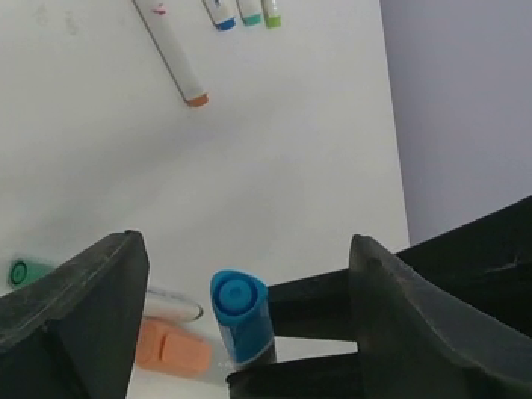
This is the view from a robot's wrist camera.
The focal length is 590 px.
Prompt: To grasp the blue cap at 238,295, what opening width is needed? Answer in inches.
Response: 0.5 in

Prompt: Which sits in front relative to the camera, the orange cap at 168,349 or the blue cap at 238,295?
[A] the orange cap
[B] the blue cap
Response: B

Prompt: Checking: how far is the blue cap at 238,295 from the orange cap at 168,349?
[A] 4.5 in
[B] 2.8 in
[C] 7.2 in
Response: C

